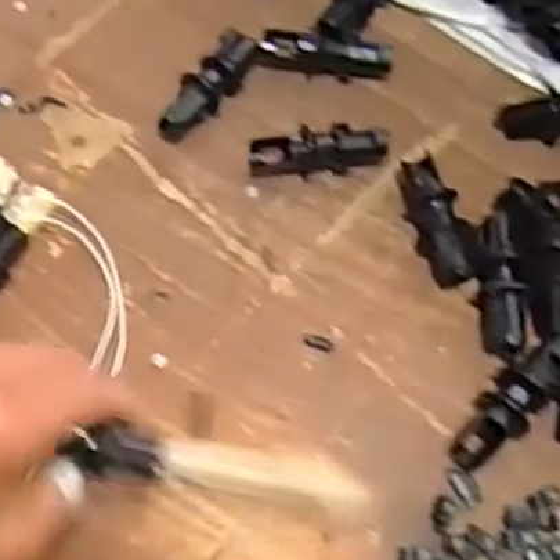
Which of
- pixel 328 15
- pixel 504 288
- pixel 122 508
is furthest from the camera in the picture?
pixel 328 15

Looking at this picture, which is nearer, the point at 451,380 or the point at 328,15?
the point at 451,380

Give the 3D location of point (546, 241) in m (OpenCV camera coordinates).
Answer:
(0.120, -0.018, 0.456)

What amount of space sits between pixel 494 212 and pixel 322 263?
85mm

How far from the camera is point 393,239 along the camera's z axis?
485 mm

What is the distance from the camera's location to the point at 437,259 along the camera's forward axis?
46.8 cm

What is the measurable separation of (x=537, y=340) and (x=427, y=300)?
0.171ft

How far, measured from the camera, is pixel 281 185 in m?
0.49

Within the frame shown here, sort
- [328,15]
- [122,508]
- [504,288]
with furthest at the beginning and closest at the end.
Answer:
[328,15] → [504,288] → [122,508]

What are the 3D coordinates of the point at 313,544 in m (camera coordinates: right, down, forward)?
(0.014, 0.110, 0.423)

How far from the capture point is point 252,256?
47.6 cm

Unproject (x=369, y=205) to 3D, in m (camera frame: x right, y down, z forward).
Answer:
(0.044, -0.037, 0.491)

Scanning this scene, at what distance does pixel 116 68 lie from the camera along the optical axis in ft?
1.68

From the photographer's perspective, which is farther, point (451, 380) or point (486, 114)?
point (486, 114)

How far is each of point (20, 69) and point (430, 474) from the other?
0.29 metres

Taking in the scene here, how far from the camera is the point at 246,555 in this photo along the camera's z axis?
42.0 centimetres

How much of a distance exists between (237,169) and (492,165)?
0.421 ft

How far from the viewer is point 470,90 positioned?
1.712 ft

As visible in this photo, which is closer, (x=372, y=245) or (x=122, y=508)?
(x=122, y=508)

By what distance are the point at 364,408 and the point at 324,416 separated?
18mm

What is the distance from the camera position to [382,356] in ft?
1.50

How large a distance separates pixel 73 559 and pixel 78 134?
20.8 cm

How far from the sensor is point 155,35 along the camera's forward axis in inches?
20.48
